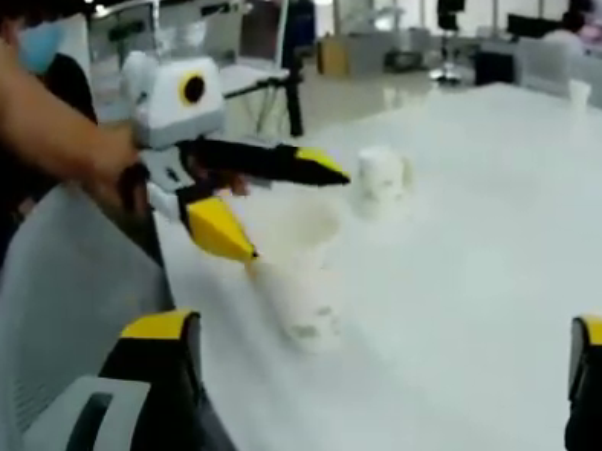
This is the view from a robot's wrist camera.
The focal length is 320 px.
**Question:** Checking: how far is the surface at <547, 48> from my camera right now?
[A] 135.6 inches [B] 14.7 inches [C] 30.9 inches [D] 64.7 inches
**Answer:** [D]

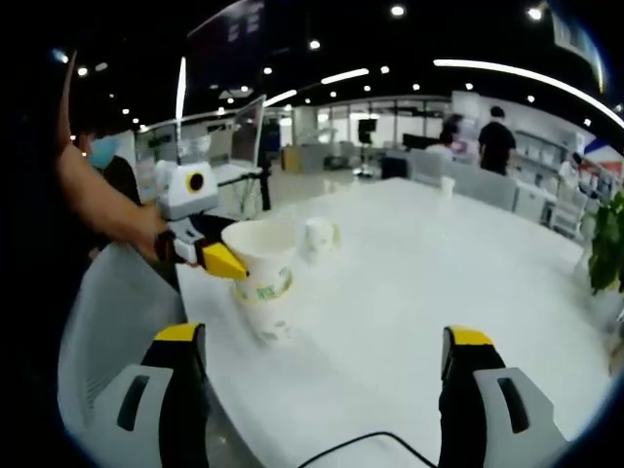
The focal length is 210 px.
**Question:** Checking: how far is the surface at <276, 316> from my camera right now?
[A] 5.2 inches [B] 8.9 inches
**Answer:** [B]

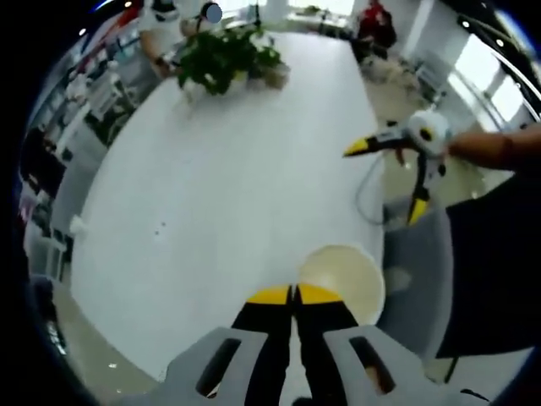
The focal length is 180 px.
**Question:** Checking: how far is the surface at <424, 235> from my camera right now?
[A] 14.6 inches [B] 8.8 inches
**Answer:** [A]

